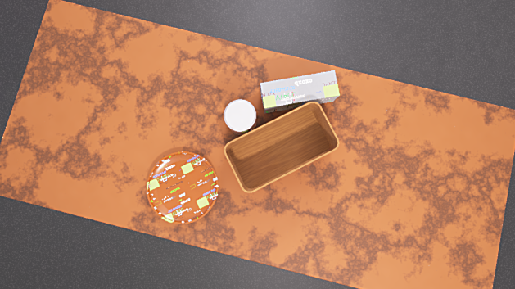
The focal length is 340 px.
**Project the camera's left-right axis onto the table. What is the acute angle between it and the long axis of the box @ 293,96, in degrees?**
10

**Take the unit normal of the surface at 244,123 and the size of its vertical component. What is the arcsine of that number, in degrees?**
88

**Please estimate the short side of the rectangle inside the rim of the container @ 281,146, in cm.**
11.9

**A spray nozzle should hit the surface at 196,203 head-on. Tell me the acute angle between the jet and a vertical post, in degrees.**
0

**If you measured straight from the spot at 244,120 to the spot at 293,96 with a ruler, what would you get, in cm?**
13.5

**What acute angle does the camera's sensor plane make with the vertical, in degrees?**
86

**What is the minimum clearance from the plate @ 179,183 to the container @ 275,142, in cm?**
4.8

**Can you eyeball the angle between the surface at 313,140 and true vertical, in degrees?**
90

